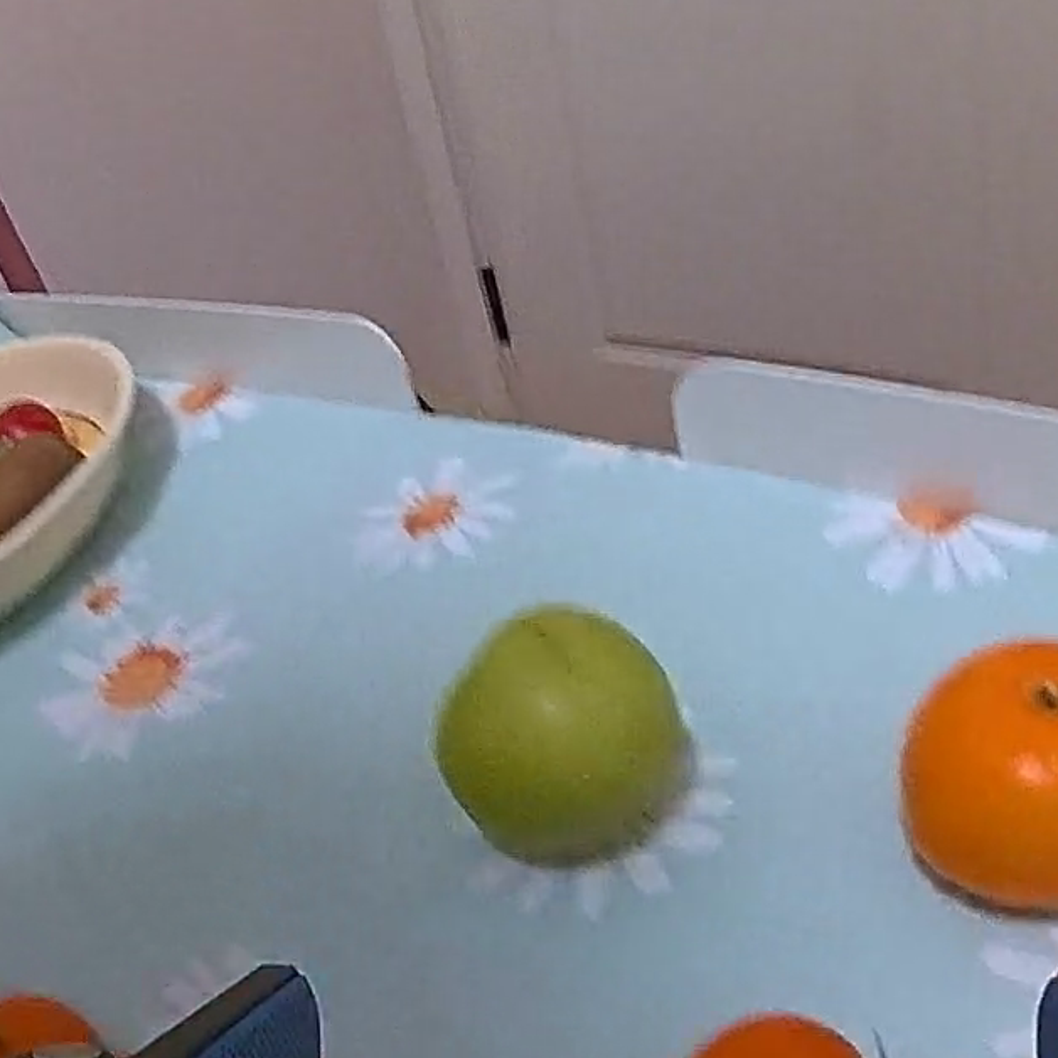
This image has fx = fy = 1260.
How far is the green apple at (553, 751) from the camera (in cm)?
27.0
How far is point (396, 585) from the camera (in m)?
0.363
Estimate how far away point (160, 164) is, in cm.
110.6
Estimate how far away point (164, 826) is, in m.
0.309
